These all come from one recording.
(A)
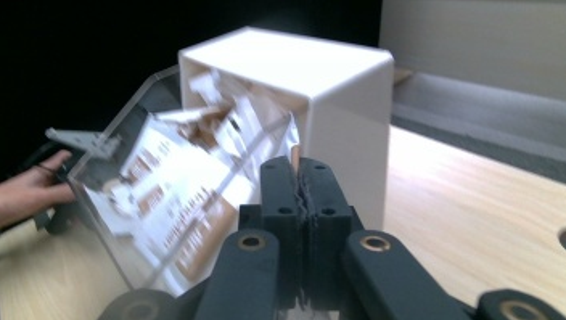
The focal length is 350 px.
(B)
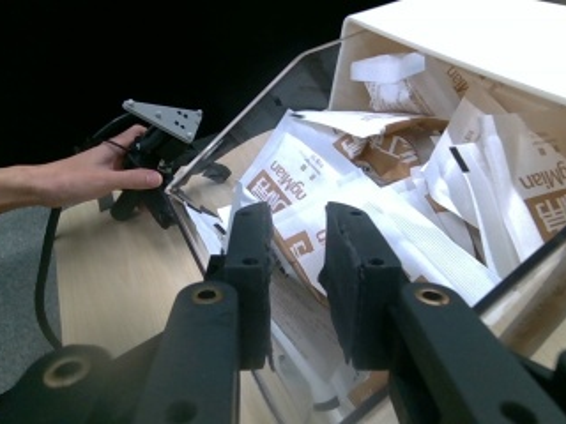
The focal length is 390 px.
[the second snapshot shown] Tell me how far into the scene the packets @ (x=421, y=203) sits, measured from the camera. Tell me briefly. 142 millimetres or so.
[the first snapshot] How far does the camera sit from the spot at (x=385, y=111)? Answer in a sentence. That's 209 millimetres.
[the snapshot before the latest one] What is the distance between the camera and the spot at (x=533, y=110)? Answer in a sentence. Its depth is about 1637 millimetres.
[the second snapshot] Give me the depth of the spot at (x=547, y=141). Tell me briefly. Depth: 138 millimetres.
